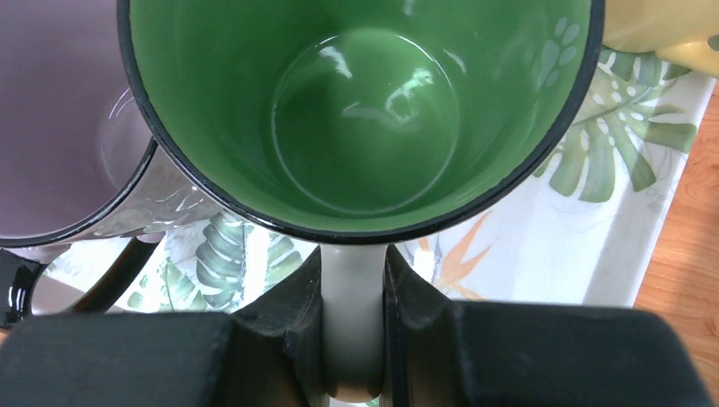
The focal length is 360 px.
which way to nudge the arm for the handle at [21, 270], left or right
Left.
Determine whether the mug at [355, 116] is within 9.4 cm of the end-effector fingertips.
Yep.
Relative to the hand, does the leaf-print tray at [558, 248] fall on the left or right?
Right.
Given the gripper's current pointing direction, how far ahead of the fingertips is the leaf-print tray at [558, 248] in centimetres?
Roughly 1.6 cm.
